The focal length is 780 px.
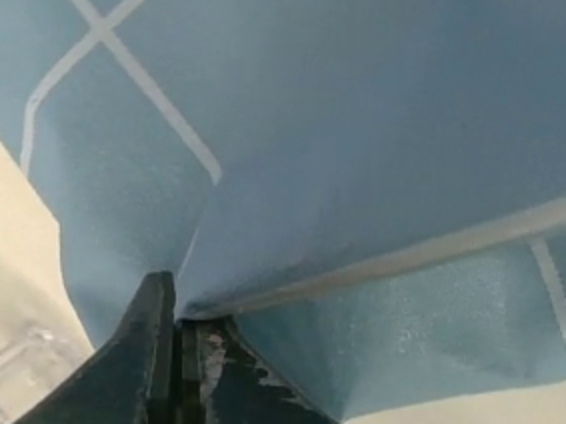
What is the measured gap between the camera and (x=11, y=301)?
1.177 feet

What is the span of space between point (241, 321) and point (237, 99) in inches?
2.49

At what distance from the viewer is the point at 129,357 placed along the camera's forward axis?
0.099 meters

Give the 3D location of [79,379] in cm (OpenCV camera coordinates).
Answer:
(-2.5, 2.0, 9.3)

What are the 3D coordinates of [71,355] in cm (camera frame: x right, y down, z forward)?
(-9.7, 6.5, 35.0)

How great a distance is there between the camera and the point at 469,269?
0.163 meters

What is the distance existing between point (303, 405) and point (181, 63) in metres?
0.113

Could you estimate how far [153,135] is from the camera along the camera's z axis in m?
0.185

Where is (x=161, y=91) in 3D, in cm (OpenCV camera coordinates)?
(-3.0, -2.9, 18.7)

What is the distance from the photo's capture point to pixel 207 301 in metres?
0.124

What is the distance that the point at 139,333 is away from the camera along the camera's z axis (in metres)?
0.109

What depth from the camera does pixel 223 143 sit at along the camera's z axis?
178mm

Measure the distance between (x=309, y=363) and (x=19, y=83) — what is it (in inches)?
4.94

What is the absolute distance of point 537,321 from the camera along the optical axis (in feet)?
0.550

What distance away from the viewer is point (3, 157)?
0.282 meters
